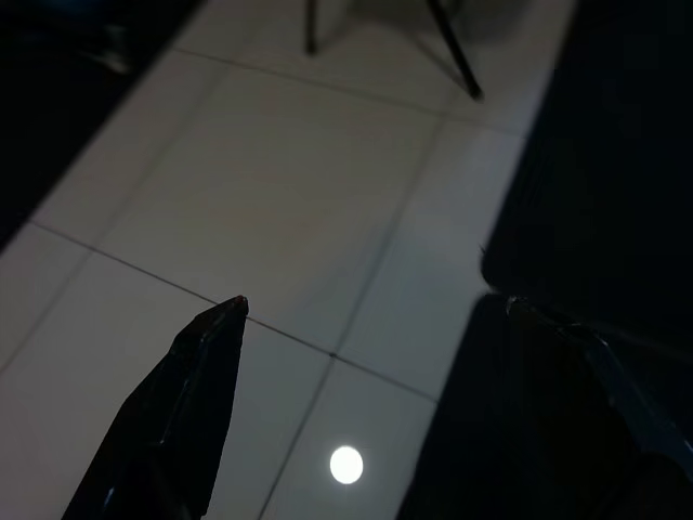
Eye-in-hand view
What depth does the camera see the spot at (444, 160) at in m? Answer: 0.777 m
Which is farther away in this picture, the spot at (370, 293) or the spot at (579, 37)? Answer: The spot at (579, 37)
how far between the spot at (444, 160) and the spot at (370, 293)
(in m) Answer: 0.283 m
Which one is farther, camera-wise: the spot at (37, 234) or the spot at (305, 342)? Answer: The spot at (37, 234)
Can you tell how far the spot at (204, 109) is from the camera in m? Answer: 0.884 m
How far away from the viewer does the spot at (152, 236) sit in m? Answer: 0.800 m
